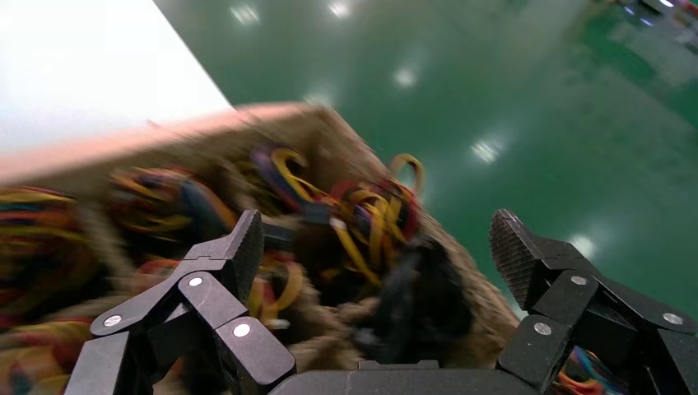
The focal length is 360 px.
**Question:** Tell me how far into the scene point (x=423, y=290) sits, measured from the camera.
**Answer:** 24.6 cm from the camera.

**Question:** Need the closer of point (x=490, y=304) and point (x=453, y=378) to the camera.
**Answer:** Point (x=453, y=378) is closer.

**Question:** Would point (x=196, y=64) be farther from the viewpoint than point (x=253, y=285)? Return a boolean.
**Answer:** True

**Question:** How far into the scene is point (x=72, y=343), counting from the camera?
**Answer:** 17.4 cm or so.

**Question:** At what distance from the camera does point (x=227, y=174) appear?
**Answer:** It's 27.0 cm away.

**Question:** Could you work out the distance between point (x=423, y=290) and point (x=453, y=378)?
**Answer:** That's roughly 18.4 cm.

